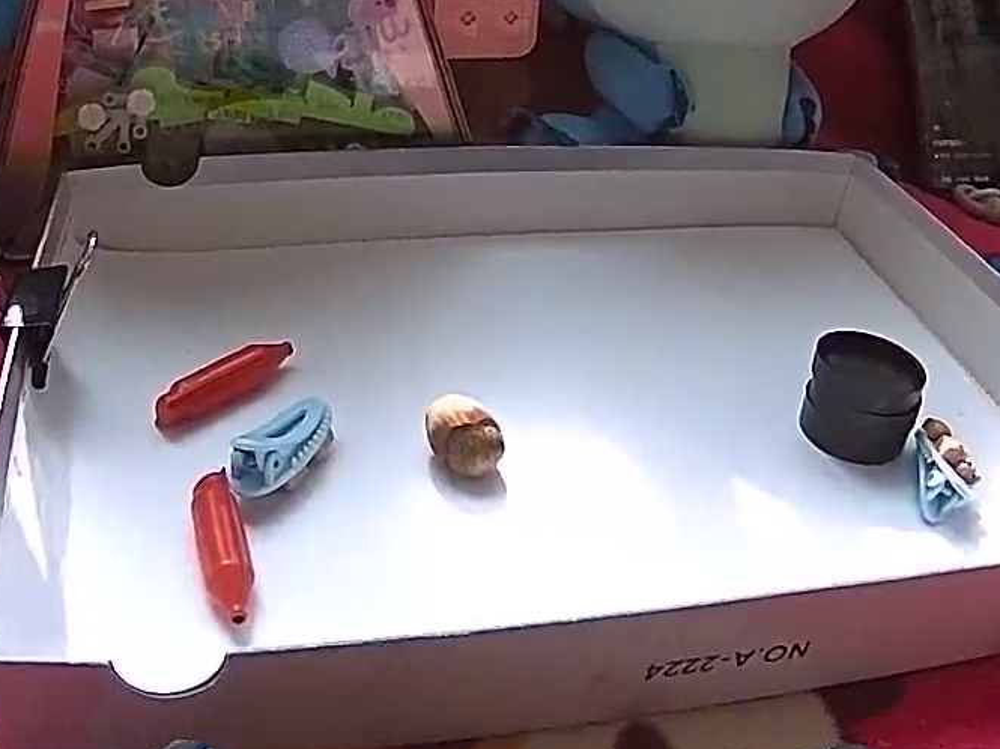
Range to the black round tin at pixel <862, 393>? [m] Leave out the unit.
0.304
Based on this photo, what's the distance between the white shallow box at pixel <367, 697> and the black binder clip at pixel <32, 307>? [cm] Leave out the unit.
14.7
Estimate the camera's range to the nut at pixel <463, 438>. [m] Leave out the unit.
0.280
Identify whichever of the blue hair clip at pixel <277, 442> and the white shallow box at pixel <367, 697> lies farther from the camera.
blue hair clip
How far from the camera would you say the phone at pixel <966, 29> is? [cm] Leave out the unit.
48.3
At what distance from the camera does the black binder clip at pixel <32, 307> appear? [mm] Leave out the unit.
272
